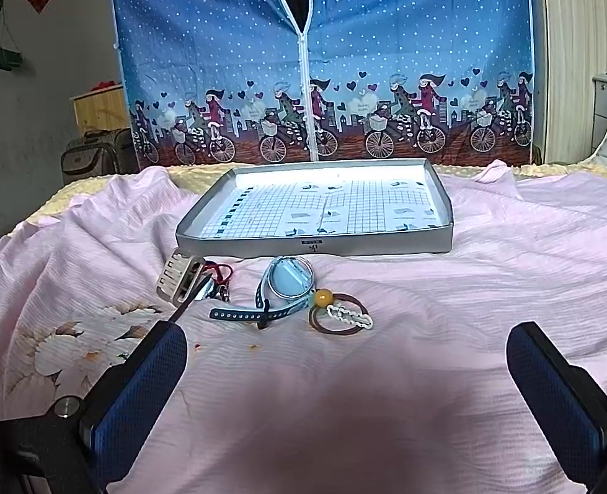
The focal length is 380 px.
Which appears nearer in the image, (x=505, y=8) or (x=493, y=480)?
(x=493, y=480)

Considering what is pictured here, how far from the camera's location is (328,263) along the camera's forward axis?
422 millimetres

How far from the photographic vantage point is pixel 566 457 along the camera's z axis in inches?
2.41

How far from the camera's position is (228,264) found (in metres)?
0.46

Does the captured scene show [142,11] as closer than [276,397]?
No

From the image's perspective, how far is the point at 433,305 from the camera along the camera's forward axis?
0.32m

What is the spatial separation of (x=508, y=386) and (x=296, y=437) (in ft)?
0.48

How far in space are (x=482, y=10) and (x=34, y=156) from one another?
8.421ft

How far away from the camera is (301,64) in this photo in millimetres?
1134

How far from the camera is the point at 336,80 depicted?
3.717 ft

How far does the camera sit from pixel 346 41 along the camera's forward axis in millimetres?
1071

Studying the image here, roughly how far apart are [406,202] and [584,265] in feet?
0.92

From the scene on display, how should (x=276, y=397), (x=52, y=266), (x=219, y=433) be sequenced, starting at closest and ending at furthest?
(x=219, y=433) → (x=276, y=397) → (x=52, y=266)

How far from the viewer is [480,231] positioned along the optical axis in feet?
1.45

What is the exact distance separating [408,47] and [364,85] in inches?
7.41

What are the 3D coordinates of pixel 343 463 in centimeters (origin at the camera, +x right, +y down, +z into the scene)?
(2.0, 13.1, 20.3)

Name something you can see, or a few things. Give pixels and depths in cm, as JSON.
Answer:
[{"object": "bed", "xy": [540, 280], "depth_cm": 33.8}]

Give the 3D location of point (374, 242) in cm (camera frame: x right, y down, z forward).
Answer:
(8.0, -0.5, 42.7)
